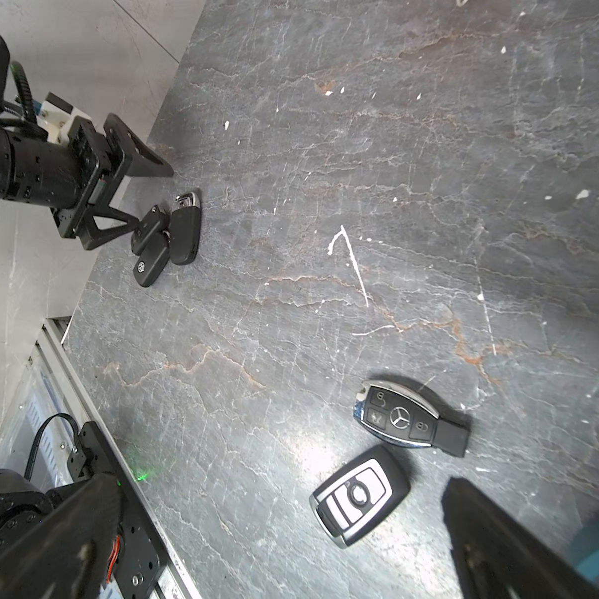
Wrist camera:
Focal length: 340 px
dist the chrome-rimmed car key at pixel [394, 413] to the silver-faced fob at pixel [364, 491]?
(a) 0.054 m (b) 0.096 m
(a)

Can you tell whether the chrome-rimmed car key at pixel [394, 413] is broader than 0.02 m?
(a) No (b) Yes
(b)

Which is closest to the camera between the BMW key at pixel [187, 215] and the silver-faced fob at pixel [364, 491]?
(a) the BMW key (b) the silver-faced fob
(b)

